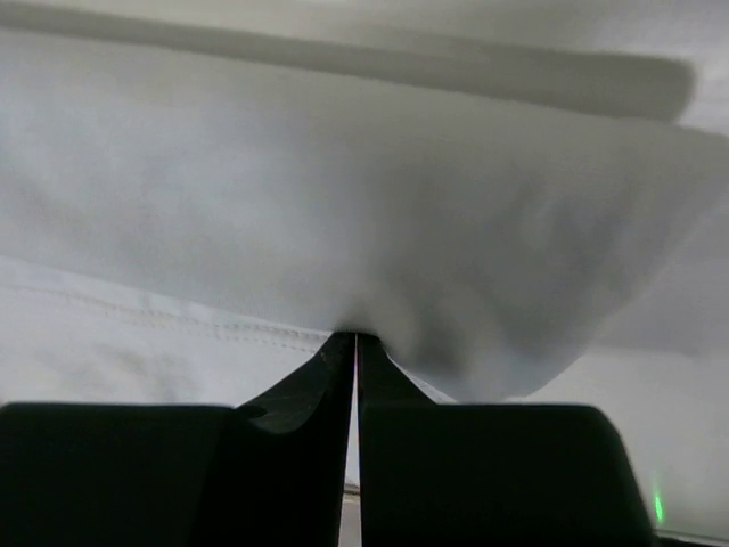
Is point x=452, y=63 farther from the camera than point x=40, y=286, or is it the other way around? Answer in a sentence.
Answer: Comparing how far point x=452, y=63 and point x=40, y=286 are from the camera, the farther is point x=40, y=286.
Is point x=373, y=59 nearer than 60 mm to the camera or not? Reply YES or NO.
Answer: NO
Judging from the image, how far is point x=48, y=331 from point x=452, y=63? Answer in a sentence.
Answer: The real-world distance between point x=48, y=331 and point x=452, y=63 is approximately 182 mm.
